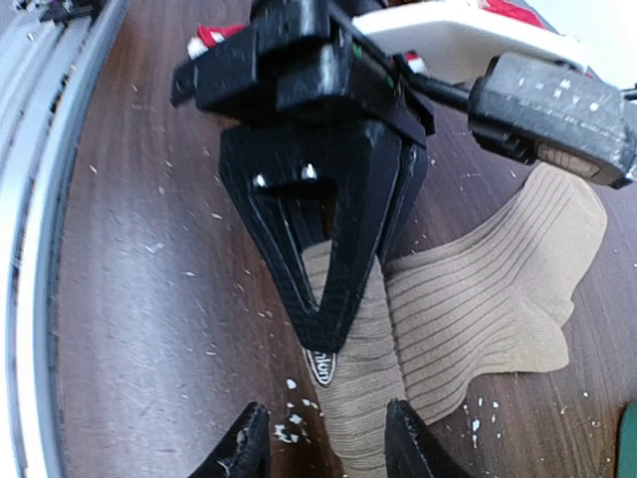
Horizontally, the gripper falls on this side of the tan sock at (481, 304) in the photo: left
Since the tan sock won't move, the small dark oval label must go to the right in the image to meet it.
